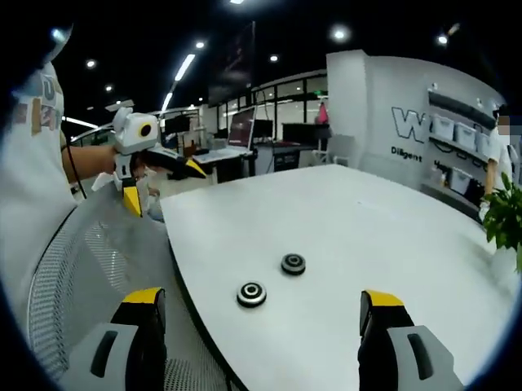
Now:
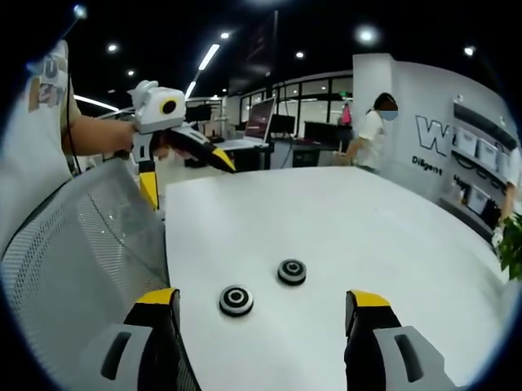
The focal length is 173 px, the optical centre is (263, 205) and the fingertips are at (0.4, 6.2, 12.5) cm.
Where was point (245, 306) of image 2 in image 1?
[260, 297]
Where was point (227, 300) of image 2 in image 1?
[244, 293]
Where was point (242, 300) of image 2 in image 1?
[257, 293]
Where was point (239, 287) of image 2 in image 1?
[253, 282]
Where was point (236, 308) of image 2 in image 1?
[252, 299]
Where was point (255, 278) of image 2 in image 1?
[262, 273]
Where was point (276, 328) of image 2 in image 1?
[287, 313]
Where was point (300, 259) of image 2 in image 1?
[299, 253]
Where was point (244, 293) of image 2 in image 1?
[258, 287]
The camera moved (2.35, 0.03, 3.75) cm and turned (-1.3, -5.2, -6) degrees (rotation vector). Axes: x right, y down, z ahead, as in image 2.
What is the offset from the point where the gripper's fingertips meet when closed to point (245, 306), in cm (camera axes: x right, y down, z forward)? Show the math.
Match in image 1: (260, 297)
Lens distortion: noticeable, but triangulation still works here
Corrected for the turn = (260, 297) rotated by (1.3, 5.2, 6) degrees = (266, 292)
Parallax in x = 266 − 245 = 21 px
Pixels from centre = 266 − 263 = 3 px
Depth = (focal length × move right − pixels from centre × move ahead) ÷ parallax = (173 × 2.35 − 3 × 3.75) ÷ 21 = (406.55 − 11.25) ÷ 21 = 395.3 ÷ 21 = 18.8 cm
Right of the camera ≈ -2.2 cm
Down from the camera ≈ 12.5 cm
Offset = (right, down, depth) − fingertips = (-2.2, 12.5, 18.8) − (0.4, 6.2, 12.5) = (-2.6, 6.3, 6.3) cm
Between the fingers? no
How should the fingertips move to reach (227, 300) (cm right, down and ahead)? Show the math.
Match in image 1: (244, 293)
Lens distortion: noticeable, but triangulation still works here
Corrected for the turn = (244, 293) rotated by (1.3, 5.2, 6) degrees = (251, 286)
Parallax in x = 251 − 227 = 24 px
Pixels from centre = 251 − 263 = -12 px
Depth = (focal length × move right − pixels from centre × move ahead) ÷ parallax = (173 × 2.35 − (-12) × 3.75) ÷ 24 = (406.55 − (-45)) ÷ 24 = 451.55 ÷ 24 = 18.8 cm
Right of the camera ≈ -4.5 cm
Down from the camera ≈ 11.7 cm
Offset = (right, down, depth) − fingertips = (-4.5, 11.7, 18.8) − (0.4, 6.2, 12.5) = (-4.9, 5.5, 6.3) cm
Between the fingers? no
